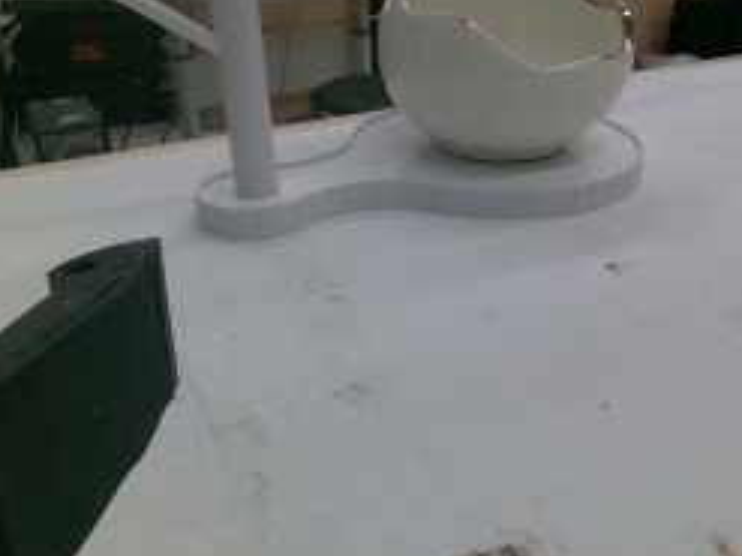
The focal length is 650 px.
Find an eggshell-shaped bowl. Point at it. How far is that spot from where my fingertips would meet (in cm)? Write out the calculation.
Where the fingertips would meet: pixel (473, 274), depth ≈ 11.4 cm
Eggshell-shaped bowl: pixel (530, 88), depth ≈ 30.3 cm
Ahead = object depth - fingertip depth = 30.3 - 11.4 = 18.9 cm
Right of the fingertips ≈ 4.3 cm
Down from the fingertips ≈ -7.4 cm
Distance = sqrt(ahead^2 + right^2 + down^2) = sqrt(18.9^2 + 4.3^2 + (-7.4)^2) = 20.7 cm
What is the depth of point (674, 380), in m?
0.207
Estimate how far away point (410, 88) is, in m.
0.327
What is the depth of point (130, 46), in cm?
220.4
